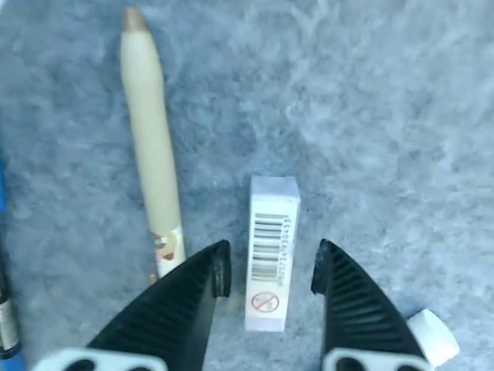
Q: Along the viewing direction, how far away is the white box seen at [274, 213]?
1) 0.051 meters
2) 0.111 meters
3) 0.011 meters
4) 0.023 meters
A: 2) 0.111 meters
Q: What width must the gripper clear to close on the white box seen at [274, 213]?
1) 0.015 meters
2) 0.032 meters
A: 1) 0.015 meters
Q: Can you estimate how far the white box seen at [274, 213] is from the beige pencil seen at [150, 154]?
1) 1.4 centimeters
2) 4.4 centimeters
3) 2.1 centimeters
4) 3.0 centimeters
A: 2) 4.4 centimeters
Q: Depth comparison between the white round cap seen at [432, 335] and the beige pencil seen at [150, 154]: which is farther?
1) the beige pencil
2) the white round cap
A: 2) the white round cap
